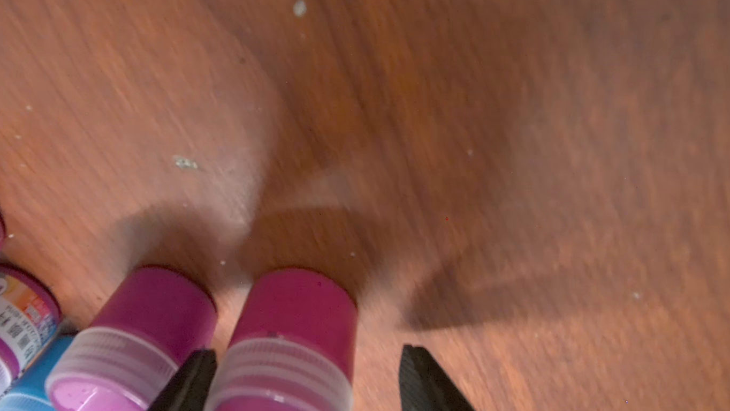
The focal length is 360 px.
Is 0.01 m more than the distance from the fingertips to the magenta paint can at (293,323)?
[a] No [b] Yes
a
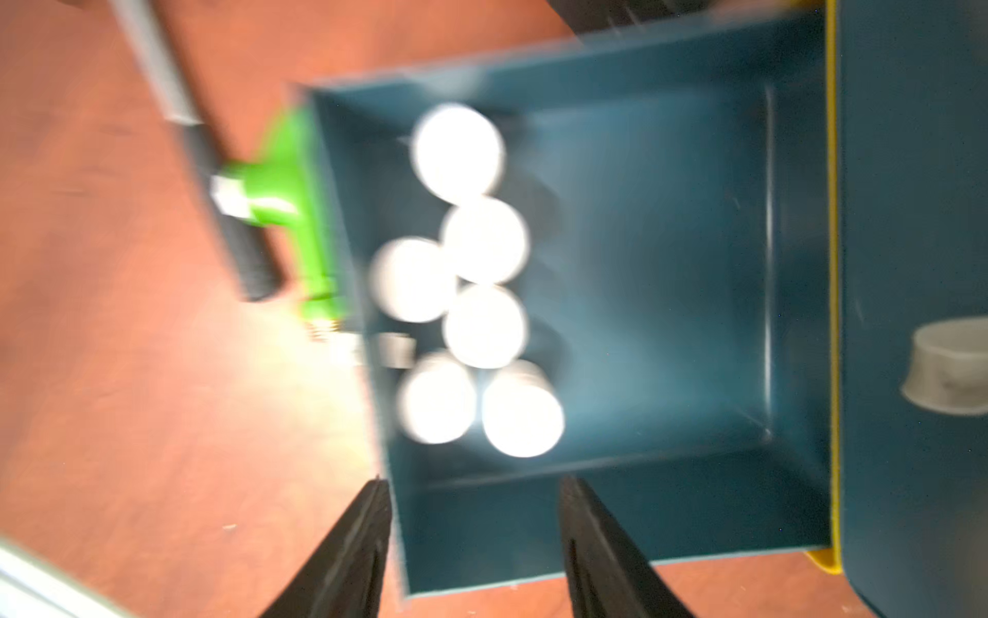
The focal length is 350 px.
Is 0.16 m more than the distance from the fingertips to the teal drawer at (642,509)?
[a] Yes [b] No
a
